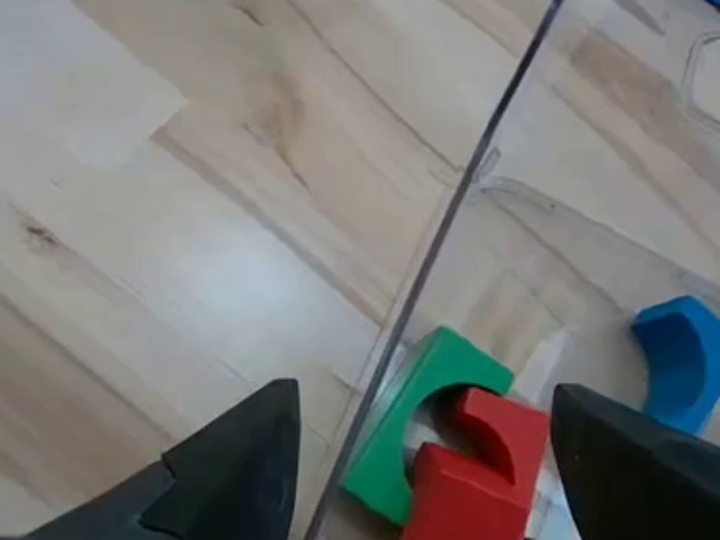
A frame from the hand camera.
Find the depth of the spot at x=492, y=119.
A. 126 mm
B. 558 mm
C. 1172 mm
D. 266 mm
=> D
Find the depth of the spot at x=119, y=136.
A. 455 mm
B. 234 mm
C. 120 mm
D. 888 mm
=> B
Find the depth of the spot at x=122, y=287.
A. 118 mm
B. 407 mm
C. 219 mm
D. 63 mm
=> C
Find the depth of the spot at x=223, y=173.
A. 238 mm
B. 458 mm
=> A
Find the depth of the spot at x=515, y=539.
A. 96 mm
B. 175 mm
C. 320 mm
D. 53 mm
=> B
